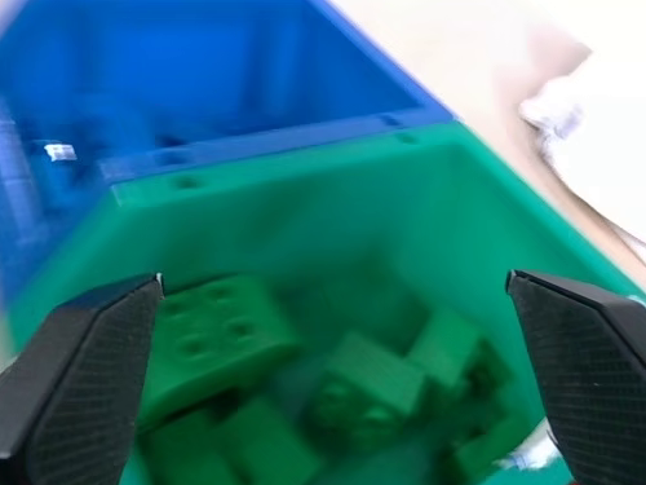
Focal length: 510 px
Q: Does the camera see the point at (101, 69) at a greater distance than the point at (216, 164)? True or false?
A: true
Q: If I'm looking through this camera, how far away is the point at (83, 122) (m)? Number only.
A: 0.234
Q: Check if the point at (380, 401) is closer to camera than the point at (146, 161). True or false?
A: false
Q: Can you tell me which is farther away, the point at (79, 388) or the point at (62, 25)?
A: point at (62, 25)
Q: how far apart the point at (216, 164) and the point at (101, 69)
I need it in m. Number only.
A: 0.110
